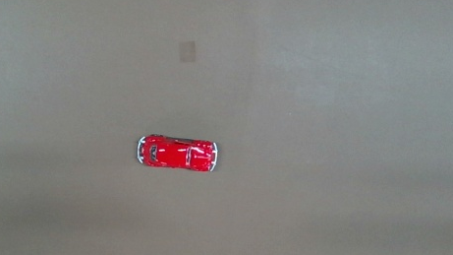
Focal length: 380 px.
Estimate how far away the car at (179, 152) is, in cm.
56.8
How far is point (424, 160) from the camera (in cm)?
58.3
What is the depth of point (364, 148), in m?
0.580
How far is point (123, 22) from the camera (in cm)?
55.2
